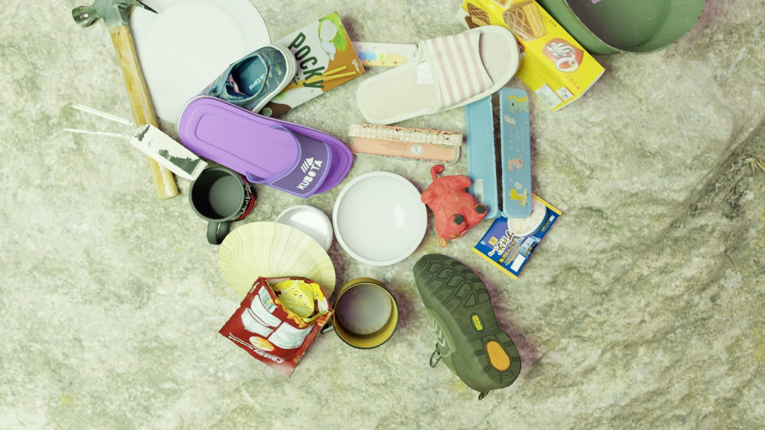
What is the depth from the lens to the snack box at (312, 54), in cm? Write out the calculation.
Edge pixels: (260, 112), (360, 61)
Physical span parallel to the image plane ≈ 17.8 cm
Span in the image = sqrt((360 - 260)^2 + (112 - 61)^2) = 112 px
Focal length ≈ 550 px
Depth = focal length * physical span / span in the image = 550 * 17.8 / 112 = 87.4 cm
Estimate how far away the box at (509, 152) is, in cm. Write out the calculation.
Edge pixels: (503, 87), (506, 217)
Physical span parallel to the image plane ≈ 21.0 cm
Span in the image = sqrt((506 - 503)^2 + (217 - 87)^2) = 130 px
Depth = focal length * physical span / span in the image = 550 * 21.0 / 130 = 88.8 cm
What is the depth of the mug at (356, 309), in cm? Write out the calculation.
Edge pixels: (380, 282), (352, 346)
Physical span parallel to the image plane ≈ 11.1 cm
Span in the image = sqrt((380 - 352)^2 + (346 - 282)^2) = 70 px
Depth = focal length * physical span / span in the image = 550 * 11.1 / 70 = 87.2 cm
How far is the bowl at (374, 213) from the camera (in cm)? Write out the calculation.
Edge pixels: (332, 217), (427, 217)
Physical span parallel to the image plane ≈ 15.4 cm
Span in the image = 427 - 332 = 95 px
Depth = focal length * physical span / span in the image = 550 * 15.4 / 95 = 89.2 cm
